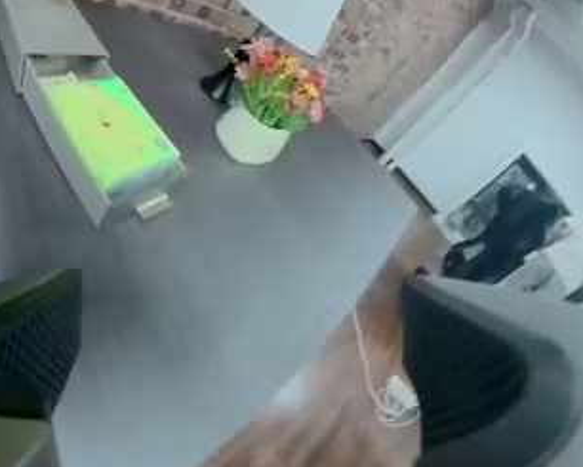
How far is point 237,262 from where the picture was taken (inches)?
Roughly 14.1in from the viewpoint.

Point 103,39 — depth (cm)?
Around 38.2cm.

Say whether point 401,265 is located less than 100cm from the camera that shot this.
Nope

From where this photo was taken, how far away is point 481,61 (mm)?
2663mm.

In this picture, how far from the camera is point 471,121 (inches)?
Approximately 120.5in.

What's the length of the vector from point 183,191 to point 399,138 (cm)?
Estimated: 389.0cm.

